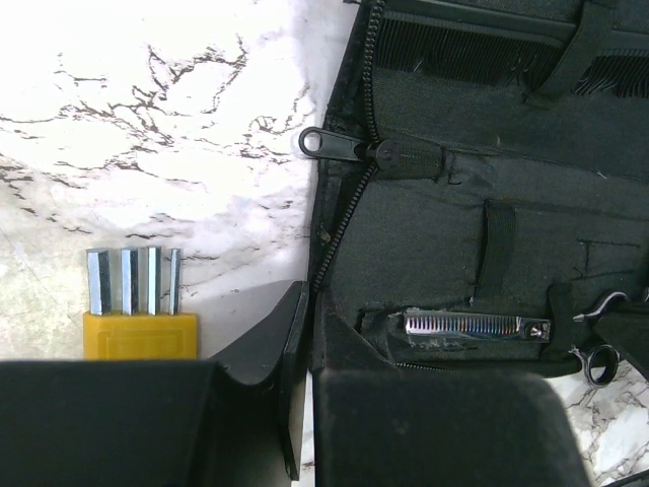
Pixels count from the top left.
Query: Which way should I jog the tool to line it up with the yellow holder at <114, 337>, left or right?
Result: That's left.
